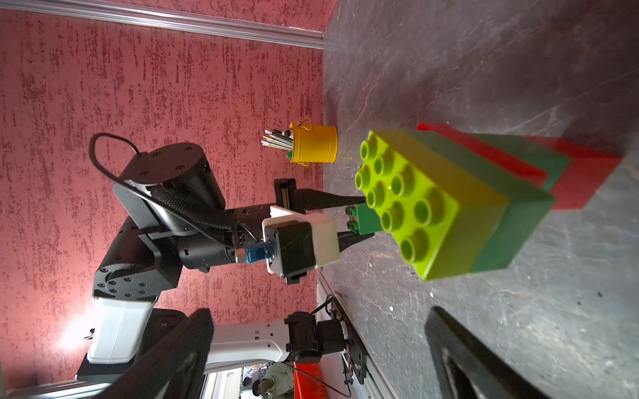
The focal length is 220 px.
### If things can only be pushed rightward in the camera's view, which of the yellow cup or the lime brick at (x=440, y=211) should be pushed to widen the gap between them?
the lime brick

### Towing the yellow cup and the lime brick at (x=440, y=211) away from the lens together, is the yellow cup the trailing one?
no

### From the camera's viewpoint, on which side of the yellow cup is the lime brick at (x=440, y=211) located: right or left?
right

